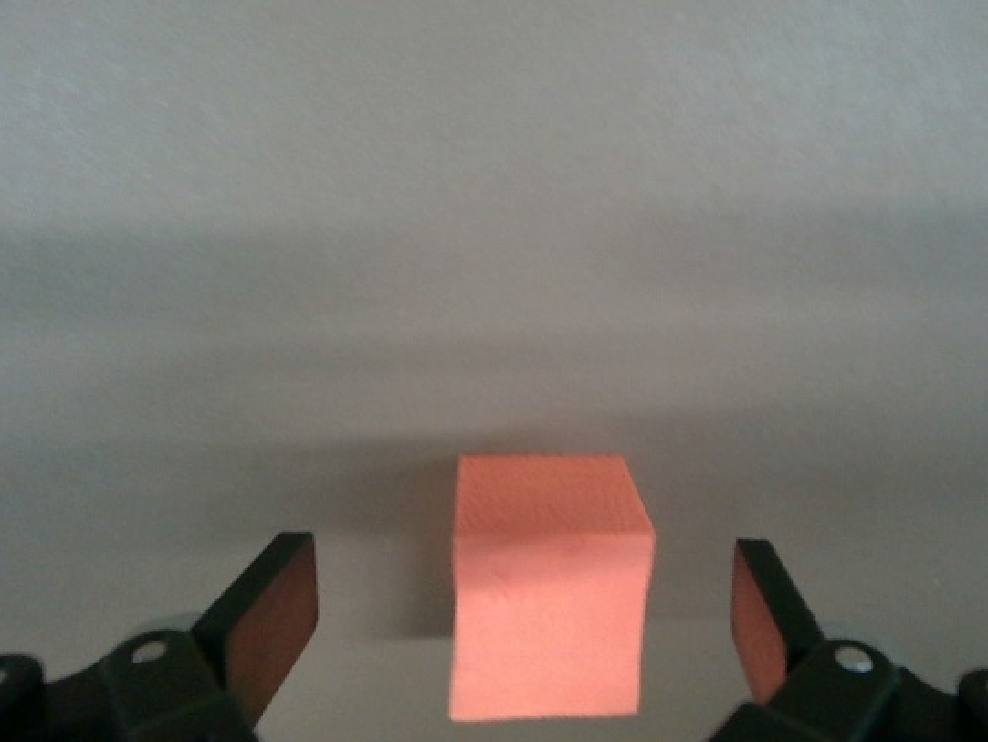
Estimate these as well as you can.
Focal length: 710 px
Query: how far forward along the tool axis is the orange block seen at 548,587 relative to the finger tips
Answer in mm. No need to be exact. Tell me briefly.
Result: The orange block seen at 548,587: 38 mm.
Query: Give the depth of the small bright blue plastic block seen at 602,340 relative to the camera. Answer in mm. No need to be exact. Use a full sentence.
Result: I don't see any small bright blue plastic block in this image.
